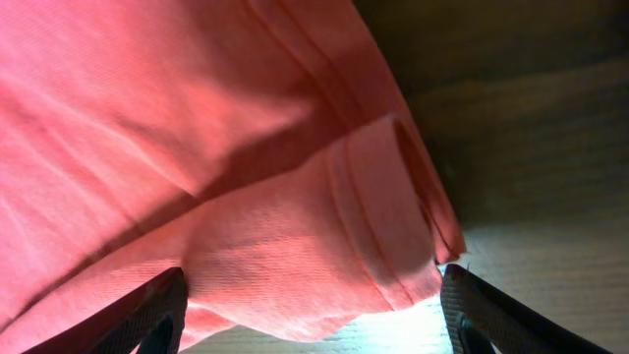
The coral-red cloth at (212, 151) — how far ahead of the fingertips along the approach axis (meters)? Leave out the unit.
0.032
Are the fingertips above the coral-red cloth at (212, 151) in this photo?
Nope
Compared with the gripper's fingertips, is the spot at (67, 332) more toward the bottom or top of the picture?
Bottom
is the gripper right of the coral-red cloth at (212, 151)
Yep
